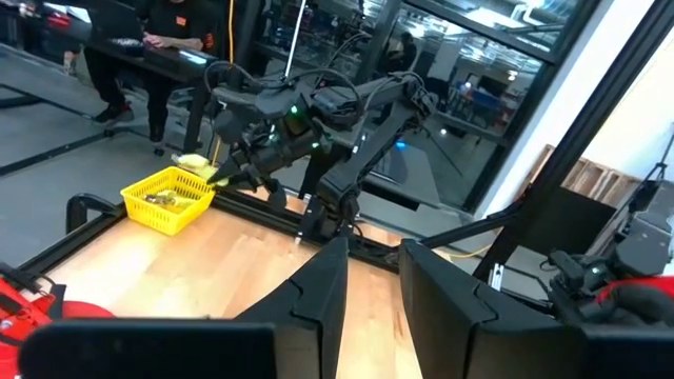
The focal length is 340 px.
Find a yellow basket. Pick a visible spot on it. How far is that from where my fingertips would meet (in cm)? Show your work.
Where the fingertips would meet: at (371, 252), depth ≈ 11.0 cm
Yellow basket: at (166, 221), depth ≈ 59.4 cm
Ahead = object depth − fingertip depth = 59.4 − 11.0 = 48.4 cm
Right of the fingertips ≈ -31.3 cm
Down from the fingertips ≈ 3.1 cm
Straight-line distance = √(ahead² + right² + down²) = √(48.4² + (-31.3)² + 3.1²) = 57.7 cm
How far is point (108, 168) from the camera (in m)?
2.198
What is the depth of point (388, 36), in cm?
337.1
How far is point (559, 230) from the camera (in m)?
3.381
